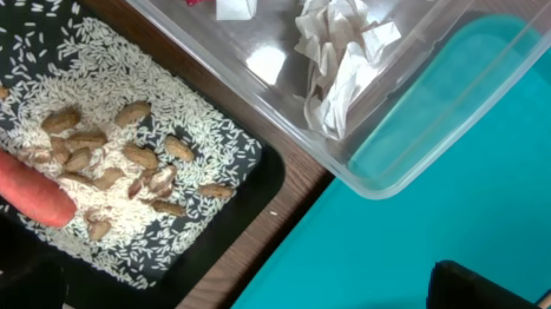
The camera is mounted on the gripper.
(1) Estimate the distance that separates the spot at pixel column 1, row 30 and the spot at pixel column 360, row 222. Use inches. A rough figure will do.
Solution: 12 in
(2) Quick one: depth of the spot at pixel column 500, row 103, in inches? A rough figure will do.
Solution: 13 in
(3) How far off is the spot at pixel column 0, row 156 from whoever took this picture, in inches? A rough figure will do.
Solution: 10 in
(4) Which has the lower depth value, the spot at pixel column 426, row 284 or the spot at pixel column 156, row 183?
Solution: The spot at pixel column 156, row 183
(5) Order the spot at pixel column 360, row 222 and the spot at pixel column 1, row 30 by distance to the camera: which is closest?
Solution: The spot at pixel column 1, row 30
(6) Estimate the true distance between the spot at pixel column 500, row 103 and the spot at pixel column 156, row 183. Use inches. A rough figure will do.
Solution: 12 in
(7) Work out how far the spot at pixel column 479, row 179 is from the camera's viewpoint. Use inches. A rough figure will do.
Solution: 14 in
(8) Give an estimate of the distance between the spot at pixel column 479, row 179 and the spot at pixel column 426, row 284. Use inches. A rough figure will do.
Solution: 4 in
